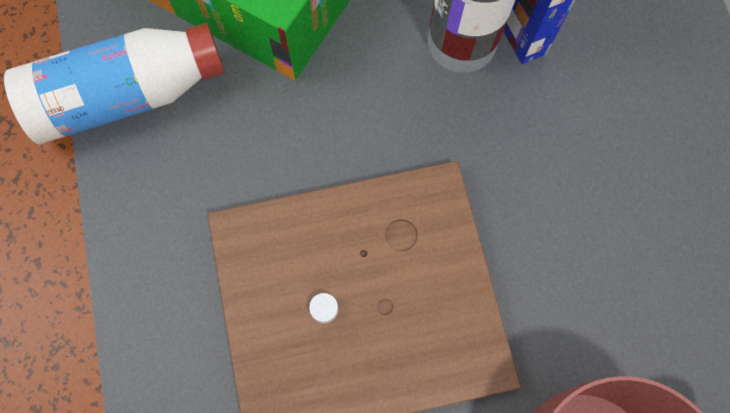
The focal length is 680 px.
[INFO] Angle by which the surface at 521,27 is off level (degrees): 90 deg
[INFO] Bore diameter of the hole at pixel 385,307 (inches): 0.3 in
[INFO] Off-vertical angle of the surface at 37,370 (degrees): 90 deg
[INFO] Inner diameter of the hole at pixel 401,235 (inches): 0.7 in
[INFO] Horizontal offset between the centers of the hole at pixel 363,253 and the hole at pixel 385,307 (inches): 1.2 in
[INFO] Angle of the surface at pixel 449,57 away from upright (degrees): 1 deg
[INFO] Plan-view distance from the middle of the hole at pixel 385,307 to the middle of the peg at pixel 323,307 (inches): 1.3 in
